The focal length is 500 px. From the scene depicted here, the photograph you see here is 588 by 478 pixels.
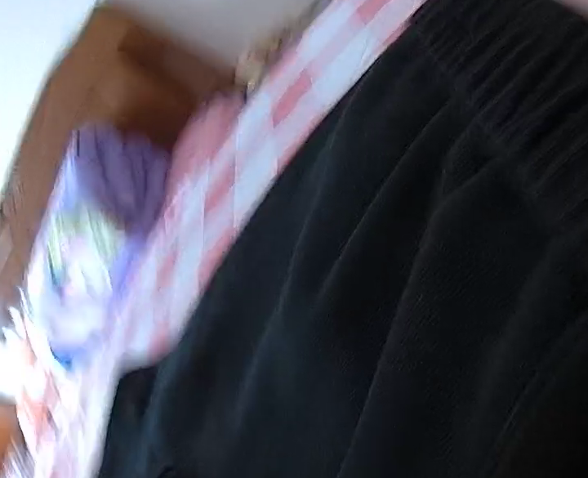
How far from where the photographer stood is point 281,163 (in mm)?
364

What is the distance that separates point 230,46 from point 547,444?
73.04 inches

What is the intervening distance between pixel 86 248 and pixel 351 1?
3.772ft

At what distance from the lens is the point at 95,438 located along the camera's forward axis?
1.753 ft

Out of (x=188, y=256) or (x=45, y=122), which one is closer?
(x=188, y=256)

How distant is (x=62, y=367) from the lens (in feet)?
5.18

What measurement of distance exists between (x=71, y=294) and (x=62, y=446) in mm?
728

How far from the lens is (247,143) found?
461 mm

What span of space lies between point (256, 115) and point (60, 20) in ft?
5.18

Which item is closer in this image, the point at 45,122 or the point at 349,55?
the point at 349,55

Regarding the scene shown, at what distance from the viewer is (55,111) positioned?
172.0cm

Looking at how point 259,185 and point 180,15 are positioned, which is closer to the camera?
point 259,185

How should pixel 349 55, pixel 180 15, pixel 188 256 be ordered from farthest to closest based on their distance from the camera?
pixel 180 15, pixel 188 256, pixel 349 55

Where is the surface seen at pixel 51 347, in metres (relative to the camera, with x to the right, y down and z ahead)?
(-0.835, 0.323, 1.533)

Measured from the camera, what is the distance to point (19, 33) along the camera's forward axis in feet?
5.25

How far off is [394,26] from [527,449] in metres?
0.29

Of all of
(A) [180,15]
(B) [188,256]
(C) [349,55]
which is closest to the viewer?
(C) [349,55]

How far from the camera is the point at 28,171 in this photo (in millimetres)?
1845

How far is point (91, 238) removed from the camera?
4.375 ft

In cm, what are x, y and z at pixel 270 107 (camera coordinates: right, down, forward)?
(-2.4, -12.1, 45.3)

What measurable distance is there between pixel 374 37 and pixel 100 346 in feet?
1.96

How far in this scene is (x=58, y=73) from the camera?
5.435 ft

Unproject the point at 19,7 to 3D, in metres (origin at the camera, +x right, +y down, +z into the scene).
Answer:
(-1.056, -0.901, 1.543)
